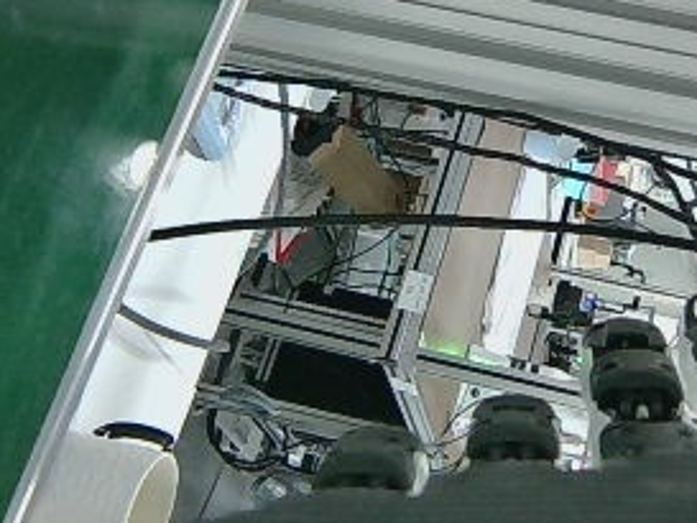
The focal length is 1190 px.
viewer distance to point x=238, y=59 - 50.1 centimetres
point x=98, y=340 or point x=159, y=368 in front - point x=98, y=340
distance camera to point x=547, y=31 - 45.6 centimetres
